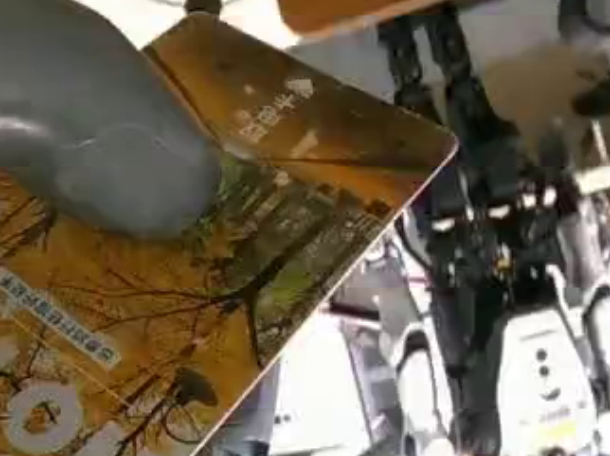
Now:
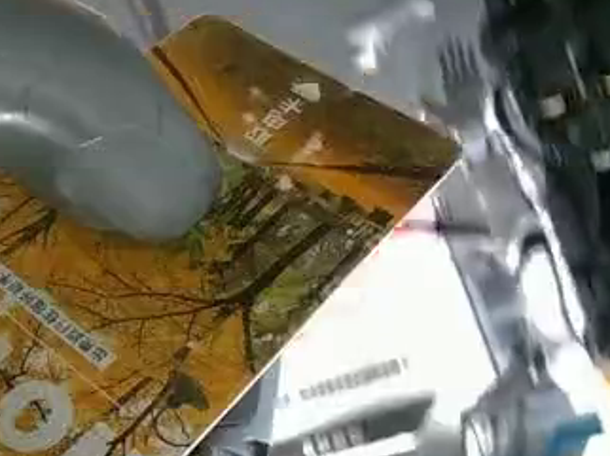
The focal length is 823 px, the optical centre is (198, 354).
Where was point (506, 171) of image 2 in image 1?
[399, 278]
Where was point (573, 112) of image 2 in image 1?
[460, 233]
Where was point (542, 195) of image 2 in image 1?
[428, 301]
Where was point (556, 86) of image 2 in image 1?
[448, 210]
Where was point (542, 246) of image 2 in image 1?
[423, 350]
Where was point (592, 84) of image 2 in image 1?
[478, 211]
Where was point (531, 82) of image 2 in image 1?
[428, 204]
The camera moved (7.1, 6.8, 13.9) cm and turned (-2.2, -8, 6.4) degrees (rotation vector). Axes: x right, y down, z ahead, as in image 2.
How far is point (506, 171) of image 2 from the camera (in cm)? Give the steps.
Same point in image 1: (399, 278)
Lens distortion: small
Without the rotation = (399, 278) rotated by (2.2, 8, -6.4) degrees = (515, 212)
Parallax in y = 212 - 171 = 41 px
Pixels from centre = 212 - 354 = -142 px
Depth = (focal length * move down - pixels from centre * move ahead) / parallax = (823 * 6.8 - (-142) * 13.9) / 41 = (5596.4 - (-1973.8)) / 41 = 7570.2 / 41 = 184.6 cm
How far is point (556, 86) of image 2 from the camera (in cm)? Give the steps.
Same point in image 1: (448, 210)
Lens distortion: small
Without the rotation = (448, 210) rotated by (2.2, 8, -6.4) degrees = (561, 133)
Parallax in y = 133 - 86 = 47 px
Pixels from centre = 133 - 354 = -221 px
Depth = (focal length * move down - pixels from centre * move ahead) / parallax = (823 * 6.8 - (-221) * 13.9) / 47 = (5596.4 - (-3071.9)) / 47 = 8668.3 / 47 = 184.4 cm
